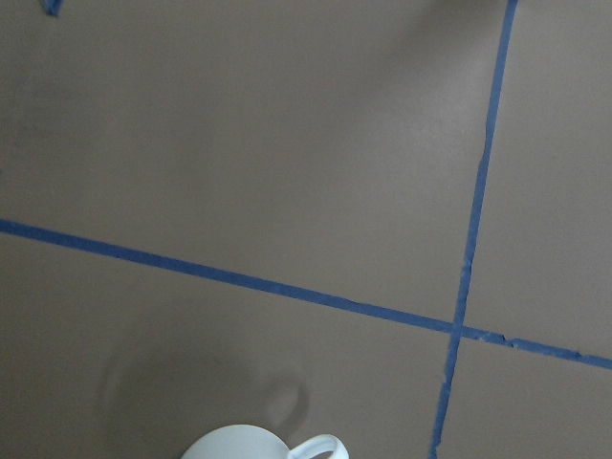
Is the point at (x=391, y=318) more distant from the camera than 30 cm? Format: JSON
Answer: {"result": true}
